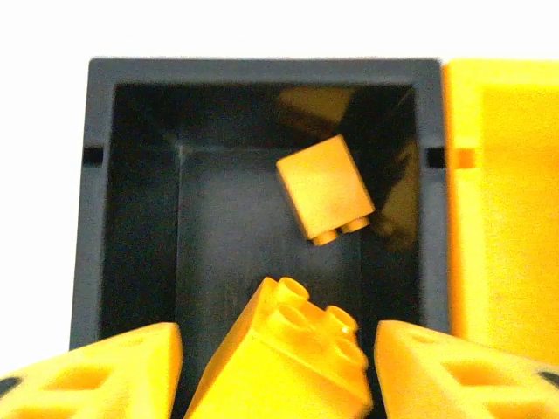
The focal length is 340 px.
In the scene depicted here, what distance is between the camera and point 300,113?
0.14 meters

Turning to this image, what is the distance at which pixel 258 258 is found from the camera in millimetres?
184

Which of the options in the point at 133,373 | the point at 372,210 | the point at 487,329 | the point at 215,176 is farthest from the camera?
the point at 215,176

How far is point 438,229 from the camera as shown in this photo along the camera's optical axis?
10.8 cm

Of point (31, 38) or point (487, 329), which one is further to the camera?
point (31, 38)

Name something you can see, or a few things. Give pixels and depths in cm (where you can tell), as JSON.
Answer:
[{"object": "black bin", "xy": [131, 218], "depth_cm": 13.0}, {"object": "tilted yellow brick", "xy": [293, 340]}]

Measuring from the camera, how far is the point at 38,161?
193mm

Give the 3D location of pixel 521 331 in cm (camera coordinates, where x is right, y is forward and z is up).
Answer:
(12.9, 17.7, -6.3)

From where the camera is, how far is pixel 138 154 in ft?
0.44

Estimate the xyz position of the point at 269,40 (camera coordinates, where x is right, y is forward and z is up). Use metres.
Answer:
(-0.003, 0.198, 0.099)

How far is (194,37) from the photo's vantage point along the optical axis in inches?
7.82

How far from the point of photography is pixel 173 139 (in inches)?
6.82

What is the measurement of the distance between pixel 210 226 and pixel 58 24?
0.496 ft

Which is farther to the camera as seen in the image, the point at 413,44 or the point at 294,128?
the point at 413,44

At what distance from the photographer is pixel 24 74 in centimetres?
19.8

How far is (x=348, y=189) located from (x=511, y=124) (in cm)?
7.2

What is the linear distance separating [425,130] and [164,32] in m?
0.16

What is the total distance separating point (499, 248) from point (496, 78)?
10.5cm
